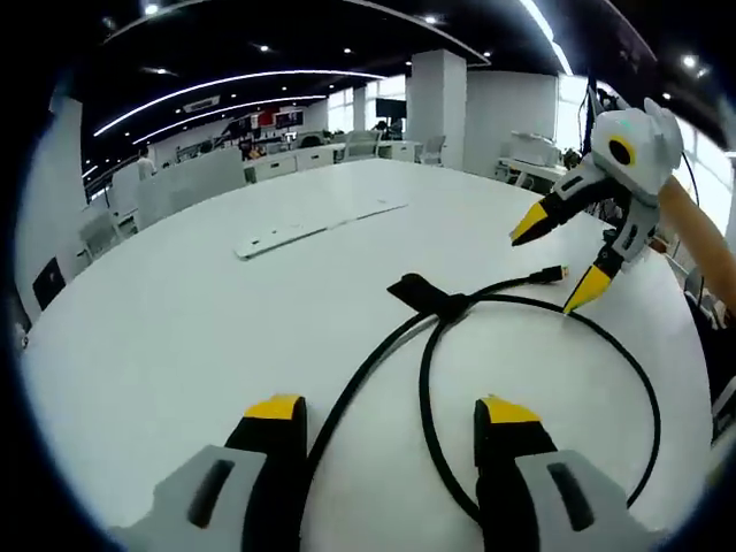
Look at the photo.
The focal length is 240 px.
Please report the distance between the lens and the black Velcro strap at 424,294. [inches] Its depth is about 8 inches.
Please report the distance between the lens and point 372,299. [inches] Its depth is about 8 inches.
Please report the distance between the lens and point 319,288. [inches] Its depth is about 9 inches.
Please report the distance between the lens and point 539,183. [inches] Its depth is about 73 inches.
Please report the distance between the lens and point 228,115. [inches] Its depth is about 169 inches.
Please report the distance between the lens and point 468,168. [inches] Its depth is about 178 inches.
